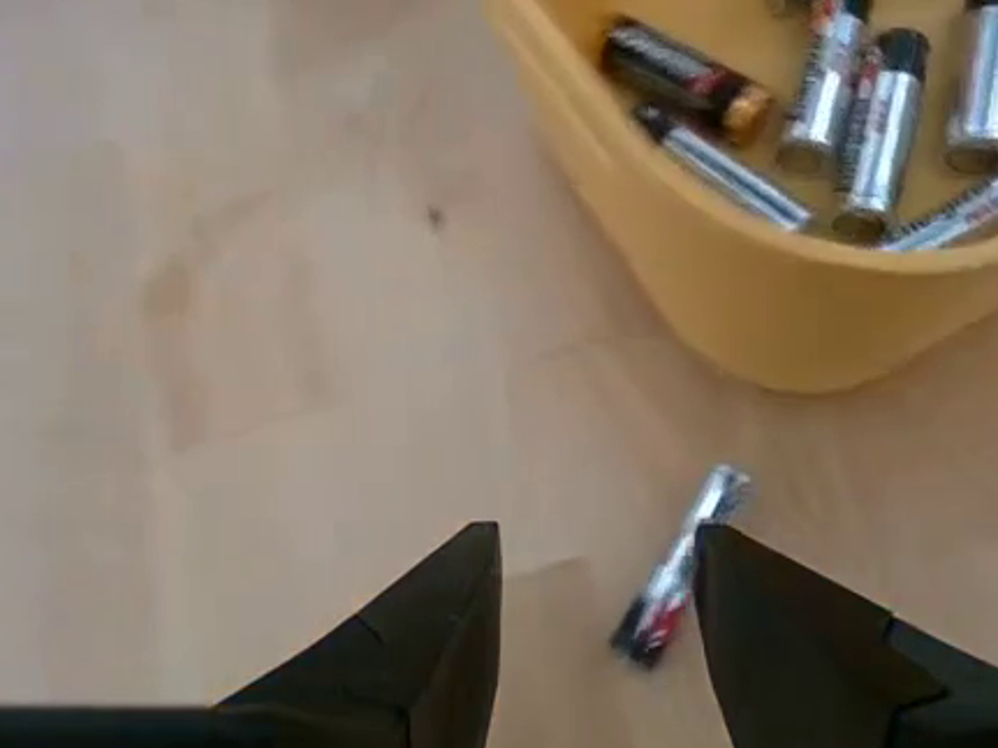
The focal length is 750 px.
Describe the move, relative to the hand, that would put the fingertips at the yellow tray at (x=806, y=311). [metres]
right 0.026 metres; up 0.035 metres; forward 0.006 metres
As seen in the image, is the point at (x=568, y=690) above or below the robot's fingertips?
below
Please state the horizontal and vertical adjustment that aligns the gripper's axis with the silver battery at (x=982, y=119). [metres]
right 0.087 metres; up 0.063 metres
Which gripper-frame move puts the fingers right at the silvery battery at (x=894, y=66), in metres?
right 0.070 metres; up 0.074 metres; forward 0.093 metres
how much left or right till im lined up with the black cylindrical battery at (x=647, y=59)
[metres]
right 0.014 metres
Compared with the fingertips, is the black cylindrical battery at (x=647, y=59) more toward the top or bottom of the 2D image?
top
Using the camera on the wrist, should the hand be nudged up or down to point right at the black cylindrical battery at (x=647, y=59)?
up
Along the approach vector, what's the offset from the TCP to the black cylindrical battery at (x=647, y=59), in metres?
0.103 metres
